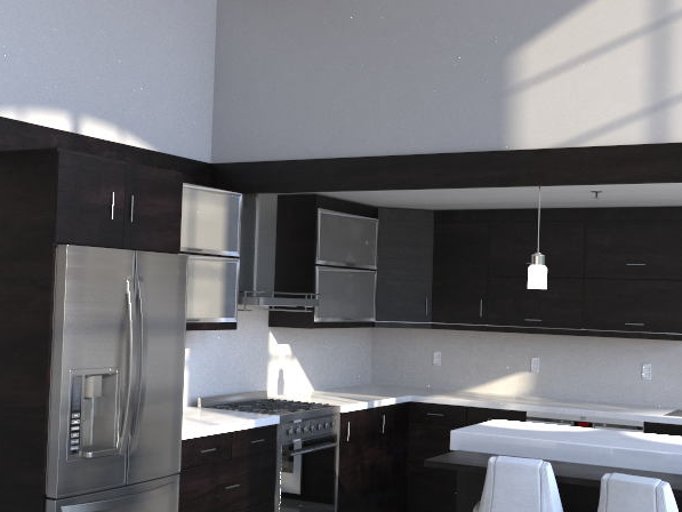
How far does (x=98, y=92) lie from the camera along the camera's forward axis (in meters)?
5.47

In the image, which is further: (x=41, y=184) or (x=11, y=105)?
(x=11, y=105)

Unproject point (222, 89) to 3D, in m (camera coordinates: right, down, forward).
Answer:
(-0.74, -1.04, 6.35)

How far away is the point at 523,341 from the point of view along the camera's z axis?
25.4 feet

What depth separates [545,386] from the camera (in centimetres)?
763

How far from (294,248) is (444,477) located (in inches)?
78.1

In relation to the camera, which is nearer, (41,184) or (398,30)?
(41,184)

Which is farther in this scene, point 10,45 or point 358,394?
point 358,394

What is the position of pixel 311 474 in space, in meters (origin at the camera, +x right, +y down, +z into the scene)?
(-0.18, 1.34, 6.19)

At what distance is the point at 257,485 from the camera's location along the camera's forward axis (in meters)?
5.68

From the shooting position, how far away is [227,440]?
543cm

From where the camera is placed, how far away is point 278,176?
609cm

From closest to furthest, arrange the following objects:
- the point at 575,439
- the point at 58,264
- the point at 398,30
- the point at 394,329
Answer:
1. the point at 58,264
2. the point at 575,439
3. the point at 398,30
4. the point at 394,329

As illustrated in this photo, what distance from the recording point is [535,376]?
25.2ft

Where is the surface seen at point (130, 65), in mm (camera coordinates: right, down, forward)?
(-1183, -1070, 5699)

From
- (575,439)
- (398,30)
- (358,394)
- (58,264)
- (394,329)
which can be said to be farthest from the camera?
(394,329)

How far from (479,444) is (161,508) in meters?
1.57

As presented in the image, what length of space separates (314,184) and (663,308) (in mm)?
2657

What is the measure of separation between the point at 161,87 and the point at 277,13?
0.86m

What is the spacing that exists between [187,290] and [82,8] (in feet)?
5.28

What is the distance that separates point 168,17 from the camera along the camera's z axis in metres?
5.99

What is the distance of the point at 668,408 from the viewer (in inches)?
279

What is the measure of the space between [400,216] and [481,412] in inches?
63.0
